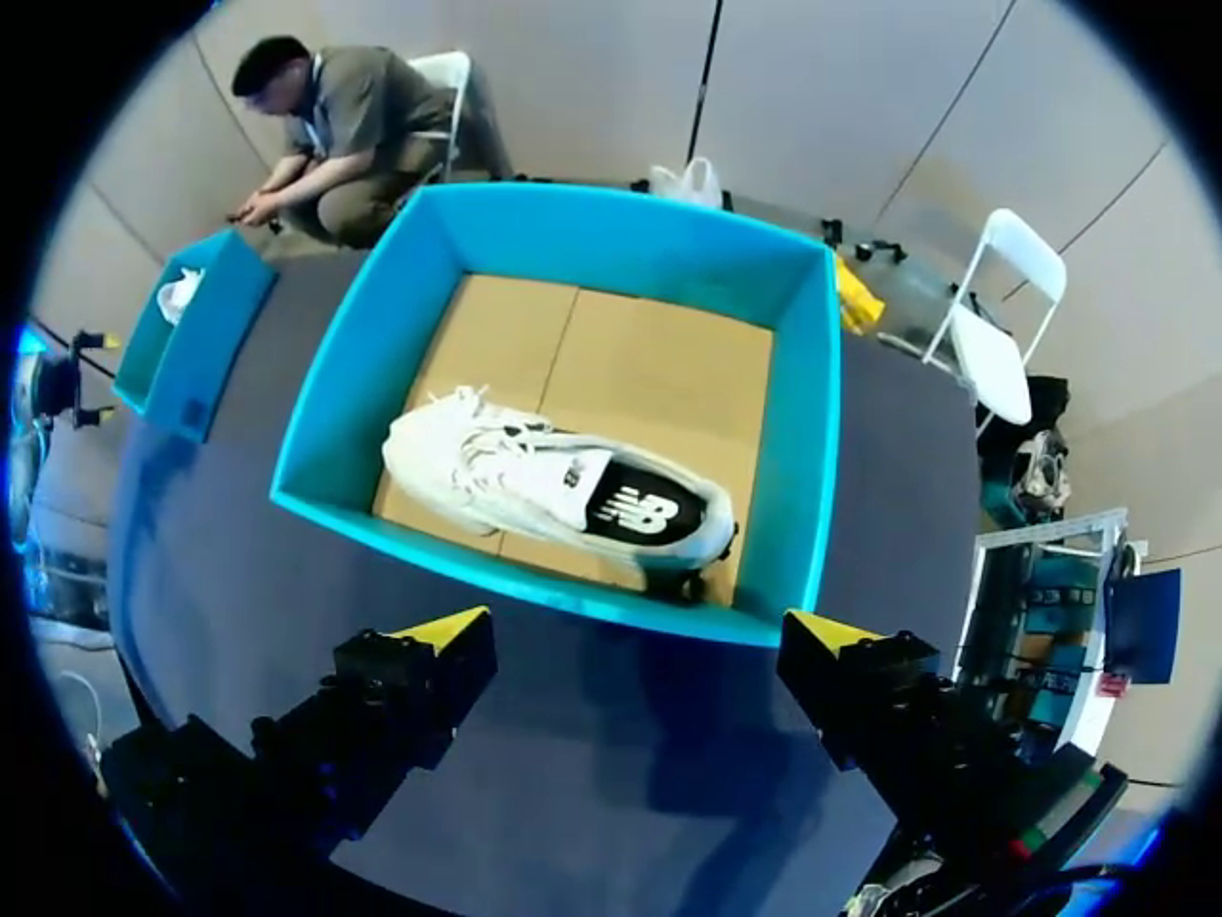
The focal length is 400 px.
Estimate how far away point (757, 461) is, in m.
0.364
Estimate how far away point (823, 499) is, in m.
0.220
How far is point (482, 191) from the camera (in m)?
0.268
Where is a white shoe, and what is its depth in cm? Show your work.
Location: (556, 497)
Opposite edges: (540, 539), (580, 434)
Size in the image = sqrt((580 - 540)**2 + (539 - 434)**2) = 112 px
Real size ~ 7.2 cm
Depth = focal length * real size / size in the image = 400 * 7.2 / 112 = 25.7 cm
